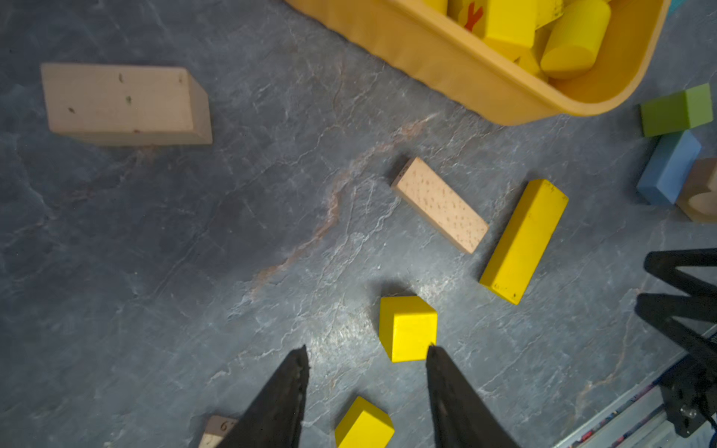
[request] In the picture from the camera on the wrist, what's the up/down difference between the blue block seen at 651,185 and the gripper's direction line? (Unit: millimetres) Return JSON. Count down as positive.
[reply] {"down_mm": -13}
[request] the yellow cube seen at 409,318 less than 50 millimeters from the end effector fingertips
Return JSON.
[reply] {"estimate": false}
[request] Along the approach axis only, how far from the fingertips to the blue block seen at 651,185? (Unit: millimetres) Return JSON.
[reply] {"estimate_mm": 150}
